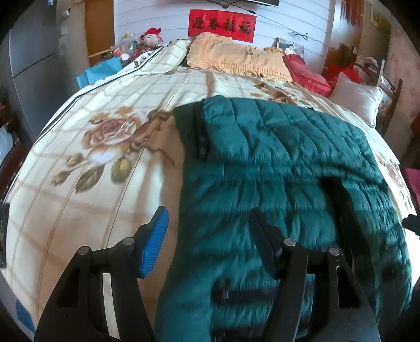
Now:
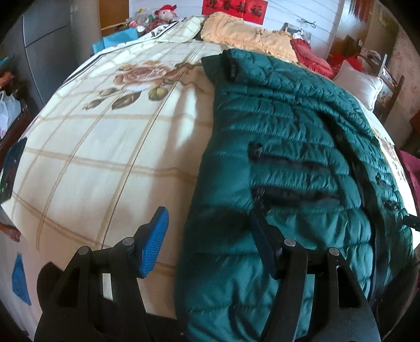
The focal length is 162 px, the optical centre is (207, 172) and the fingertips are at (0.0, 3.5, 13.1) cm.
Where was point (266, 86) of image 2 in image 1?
[250, 165]
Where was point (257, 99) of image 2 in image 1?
[237, 187]
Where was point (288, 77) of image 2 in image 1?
[283, 141]
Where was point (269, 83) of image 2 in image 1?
[254, 161]
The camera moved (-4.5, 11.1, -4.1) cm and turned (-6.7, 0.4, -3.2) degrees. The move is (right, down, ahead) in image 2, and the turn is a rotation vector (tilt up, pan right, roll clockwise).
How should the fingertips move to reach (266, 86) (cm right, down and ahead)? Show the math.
In image 1: (250, 165)
Lens distortion: too large to triangulate
Estimated depth ~ 22.4 cm
Right of the camera ~ 9.5 cm
Down from the camera ~ -13.8 cm
From the fingertips = (right, down, depth) - fingertips = (9.5, -13.8, 22.4) - (0.0, 3.5, 13.1) = (9.5, -17.3, 9.3) cm
If I closed now, would that point be between the fingertips? no
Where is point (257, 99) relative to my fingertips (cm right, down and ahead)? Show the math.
In image 1: (237, 187)
Lens distortion: too large to triangulate
Estimated depth ~ 23.0 cm
Right of the camera ~ 7.8 cm
Down from the camera ~ -11.4 cm
From the fingertips = (right, down, depth) - fingertips = (7.8, -11.4, 23.0) - (0.0, 3.5, 13.1) = (7.8, -14.9, 9.9) cm
If I closed now, would that point be between the fingertips? no
